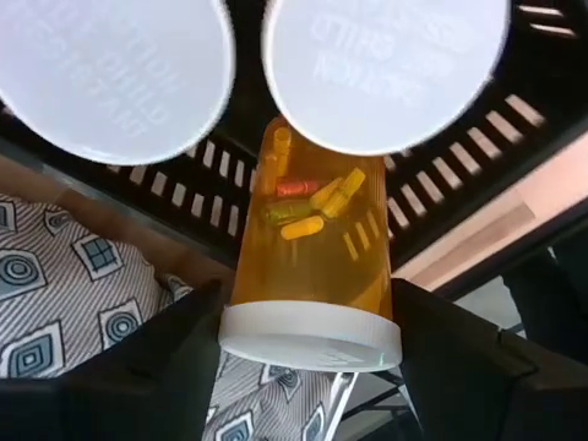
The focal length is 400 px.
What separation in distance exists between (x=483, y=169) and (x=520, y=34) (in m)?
0.037

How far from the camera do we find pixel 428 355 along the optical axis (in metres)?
0.085

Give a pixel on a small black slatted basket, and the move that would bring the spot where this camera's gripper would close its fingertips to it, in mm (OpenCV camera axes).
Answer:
[513,110], offset (58, -51, 5)

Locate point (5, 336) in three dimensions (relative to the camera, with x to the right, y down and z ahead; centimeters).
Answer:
(-8.3, 3.3, 10.7)

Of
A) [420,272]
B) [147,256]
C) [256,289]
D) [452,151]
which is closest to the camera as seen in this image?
[256,289]

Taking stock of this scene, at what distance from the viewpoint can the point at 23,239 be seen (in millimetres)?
121

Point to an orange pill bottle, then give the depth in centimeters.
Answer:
(314, 239), 8.9 centimeters

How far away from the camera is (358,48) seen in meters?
0.069

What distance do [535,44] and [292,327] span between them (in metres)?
0.098

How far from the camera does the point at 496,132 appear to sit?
0.118 m

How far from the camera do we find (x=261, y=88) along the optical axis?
139 mm

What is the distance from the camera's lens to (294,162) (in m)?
0.102

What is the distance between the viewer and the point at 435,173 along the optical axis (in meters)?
0.132

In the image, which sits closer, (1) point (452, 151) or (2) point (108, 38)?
(2) point (108, 38)

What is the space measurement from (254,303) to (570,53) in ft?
0.323

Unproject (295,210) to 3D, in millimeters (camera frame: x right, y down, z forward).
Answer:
(0, -2, 93)

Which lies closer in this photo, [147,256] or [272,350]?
[272,350]

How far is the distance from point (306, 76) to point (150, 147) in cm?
3.3

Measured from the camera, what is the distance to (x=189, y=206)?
12.5 cm
